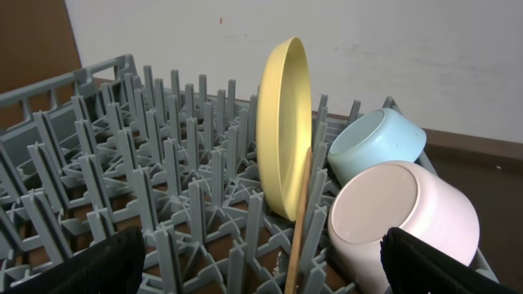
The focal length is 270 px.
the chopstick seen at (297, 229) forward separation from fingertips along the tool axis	11.8 centimetres
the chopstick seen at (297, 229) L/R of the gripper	right
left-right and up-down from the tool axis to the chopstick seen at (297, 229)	right by 3.3 centimetres, then down by 10.5 centimetres
